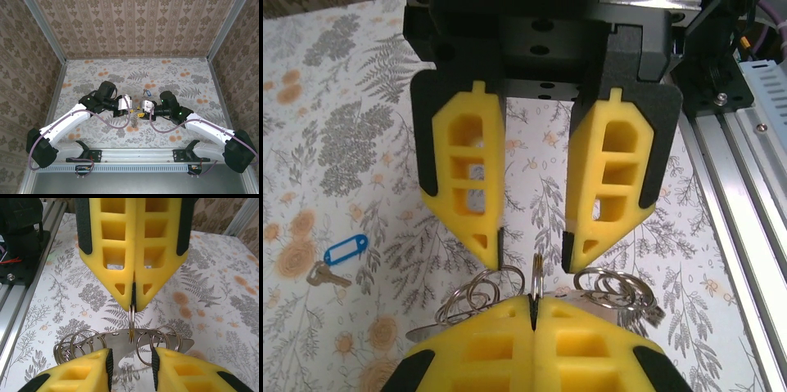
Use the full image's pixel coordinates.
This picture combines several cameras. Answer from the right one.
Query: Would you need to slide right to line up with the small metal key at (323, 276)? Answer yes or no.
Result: no
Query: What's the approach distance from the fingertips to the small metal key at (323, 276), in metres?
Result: 0.191 m.
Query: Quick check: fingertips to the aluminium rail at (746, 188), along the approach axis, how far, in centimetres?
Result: Approximately 21.1 cm.
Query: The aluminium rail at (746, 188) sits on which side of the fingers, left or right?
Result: Right!
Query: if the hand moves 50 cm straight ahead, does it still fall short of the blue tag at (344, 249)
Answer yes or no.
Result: no
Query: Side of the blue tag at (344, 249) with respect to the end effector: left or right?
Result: Left, judging by the image.
